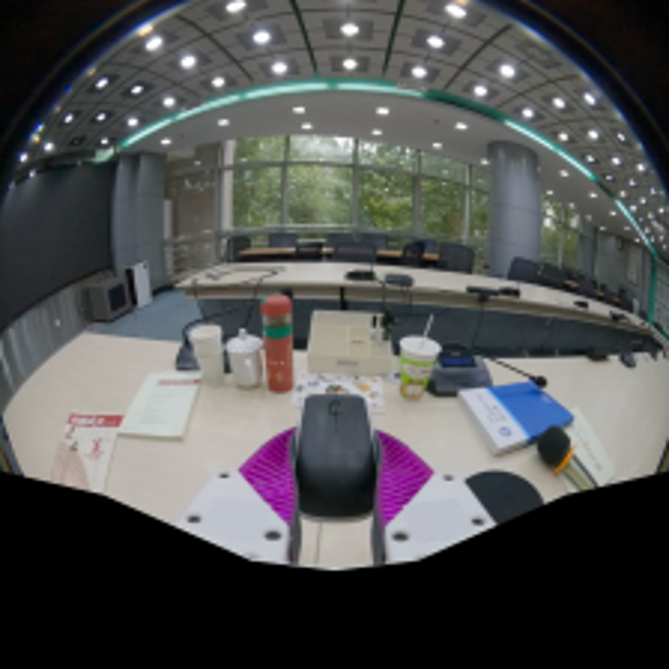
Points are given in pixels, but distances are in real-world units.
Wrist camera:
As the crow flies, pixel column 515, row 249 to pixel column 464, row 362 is three hundred eighty-four centimetres.
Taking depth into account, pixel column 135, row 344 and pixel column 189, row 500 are seventy-five centimetres apart.
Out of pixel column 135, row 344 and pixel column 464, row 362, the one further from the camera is pixel column 135, row 344.
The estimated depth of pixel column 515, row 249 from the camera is three hundred twenty-three centimetres.
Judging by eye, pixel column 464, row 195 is four hundred seventy-six centimetres from the camera.
